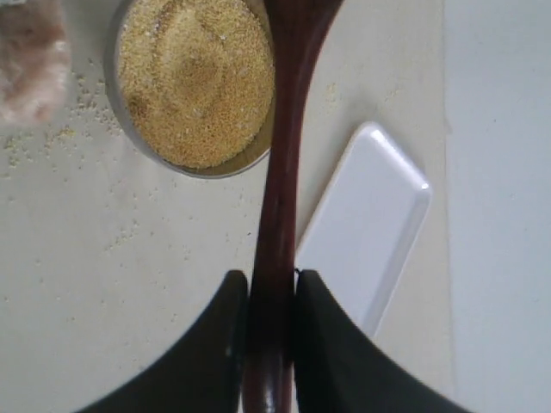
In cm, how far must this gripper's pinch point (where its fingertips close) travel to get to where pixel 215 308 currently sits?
3.0

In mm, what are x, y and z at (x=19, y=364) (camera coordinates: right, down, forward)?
(-171, 119, 288)

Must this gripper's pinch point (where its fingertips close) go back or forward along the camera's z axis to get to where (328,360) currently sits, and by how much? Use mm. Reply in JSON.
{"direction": "back", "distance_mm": 46}

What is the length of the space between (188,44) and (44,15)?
0.128 m

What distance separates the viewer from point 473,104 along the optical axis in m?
0.543

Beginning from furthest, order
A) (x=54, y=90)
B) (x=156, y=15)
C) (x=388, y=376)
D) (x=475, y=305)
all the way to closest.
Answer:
(x=475, y=305) → (x=156, y=15) → (x=54, y=90) → (x=388, y=376)

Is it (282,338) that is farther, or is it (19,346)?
(19,346)

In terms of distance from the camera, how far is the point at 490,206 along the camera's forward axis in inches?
22.58

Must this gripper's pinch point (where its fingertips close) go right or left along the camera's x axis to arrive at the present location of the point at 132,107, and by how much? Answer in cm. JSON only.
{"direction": "left", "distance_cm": 8.6}

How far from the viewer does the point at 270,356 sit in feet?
0.335

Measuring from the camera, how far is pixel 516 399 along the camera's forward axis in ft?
2.156

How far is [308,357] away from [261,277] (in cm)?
2.4

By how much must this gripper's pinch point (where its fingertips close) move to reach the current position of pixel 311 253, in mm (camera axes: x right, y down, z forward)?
(41, 37, 332)

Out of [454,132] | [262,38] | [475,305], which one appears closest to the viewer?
[262,38]

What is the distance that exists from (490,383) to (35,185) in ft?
2.370

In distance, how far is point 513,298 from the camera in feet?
1.954

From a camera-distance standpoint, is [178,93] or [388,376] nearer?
[388,376]

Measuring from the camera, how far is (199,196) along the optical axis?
0.355m

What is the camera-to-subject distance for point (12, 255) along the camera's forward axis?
274mm

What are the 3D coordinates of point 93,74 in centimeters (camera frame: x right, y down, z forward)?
(-12.0, -7.6, 28.5)

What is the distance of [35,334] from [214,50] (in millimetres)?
230

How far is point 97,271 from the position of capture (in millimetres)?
311

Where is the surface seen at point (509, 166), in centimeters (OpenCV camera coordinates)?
(29.4, -2.8, 53.4)

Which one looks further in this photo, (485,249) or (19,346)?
(485,249)

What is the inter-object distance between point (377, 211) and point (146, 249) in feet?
0.960

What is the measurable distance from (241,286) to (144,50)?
0.203 metres

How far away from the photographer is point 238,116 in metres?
0.312
